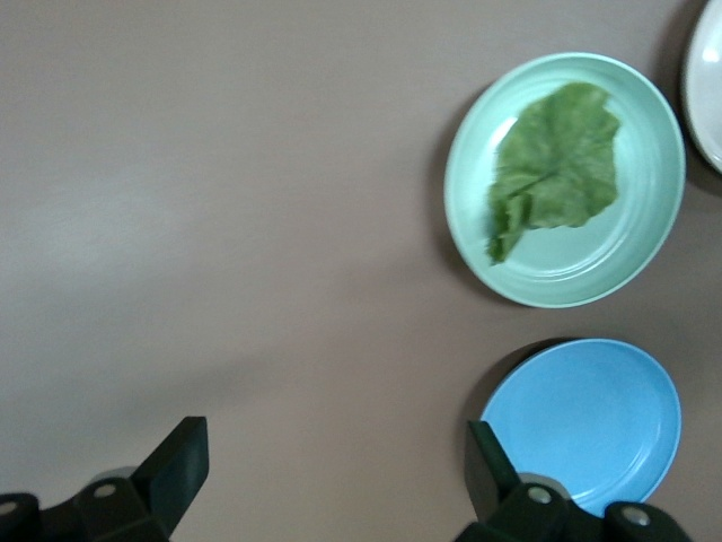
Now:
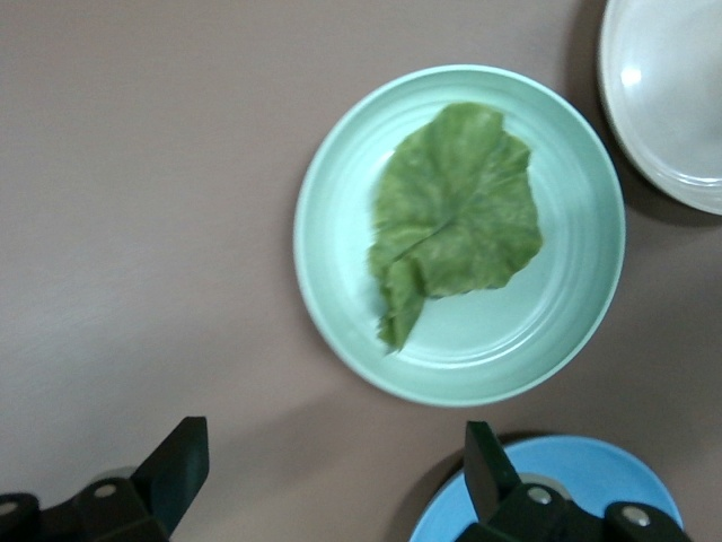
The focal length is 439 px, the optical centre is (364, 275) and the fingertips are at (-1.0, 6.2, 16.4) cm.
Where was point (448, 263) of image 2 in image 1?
[550, 202]
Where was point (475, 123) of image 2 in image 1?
[589, 99]
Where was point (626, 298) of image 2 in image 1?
[671, 247]
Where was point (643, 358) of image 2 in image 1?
[673, 295]
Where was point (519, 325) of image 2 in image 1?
[588, 257]
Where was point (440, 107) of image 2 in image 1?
[560, 83]
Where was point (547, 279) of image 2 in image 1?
[614, 225]
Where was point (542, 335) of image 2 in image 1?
[604, 266]
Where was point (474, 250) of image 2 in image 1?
[567, 195]
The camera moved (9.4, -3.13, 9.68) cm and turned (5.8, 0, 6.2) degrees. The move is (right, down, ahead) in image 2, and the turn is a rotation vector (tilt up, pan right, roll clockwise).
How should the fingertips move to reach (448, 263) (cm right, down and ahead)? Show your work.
Same point in image 1: (550, 202)
Lens distortion: small
Corrected for the turn = (550, 202) rotated by (-5.8, 0, -6.2) degrees = (541, 228)
Shift in x = 541 - 448 = 93 px
Pixels from centre = 541 - 364 = 177 px
Depth = (focal length * move right - pixels from centre * move ahead) / shift = (439 * 9.4 - 177 * 9.68) / 93 = (4126.6 - 1713.36) / 93 = 2413.24 / 93 = 25.9 cm
Right of the camera = (x - centre x) * depth / focal length = (448 - 364) * 25.9 / 439 = 5.0 cm
Down from the camera = (y - centre y) * depth / focal length = (263 - 275) * 25.9 / 439 = -0.7 cm
From the fingertips = (right, down, depth) - fingertips = (5.0, -0.7, 25.9) - (-1.0, 6.2, 16.4) = (6.0, -6.9, 9.5) cm
Between the fingers? no
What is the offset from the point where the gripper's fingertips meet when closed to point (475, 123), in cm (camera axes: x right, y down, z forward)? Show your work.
Same point in image 1: (589, 99)
Lens distortion: small
Corrected for the turn = (589, 99) rotated by (-5.8, 0, -6.2) degrees = (564, 127)
Shift in x = 564 - 475 = 89 px
Pixels from centre = 564 - 364 = 200 px
Depth = (focal length * move right - pixels from centre * move ahead) / shift = (439 * 9.4 - 200 * 9.68) / 89 = (4126.6 - 1936) / 89 = 2190.6 / 89 = 24.6 cm
Right of the camera = (x - centre x) * depth / focal length = (475 - 364) * 24.6 / 439 = 6.2 cm
Down from the camera = (y - centre y) * depth / focal length = (123 - 275) * 24.6 / 439 = -8.5 cm
From the fingertips = (right, down, depth) - fingertips = (6.2, -8.5, 24.6) - (-1.0, 6.2, 16.4) = (7.2, -14.7, 8.2) cm
Between the fingers? no
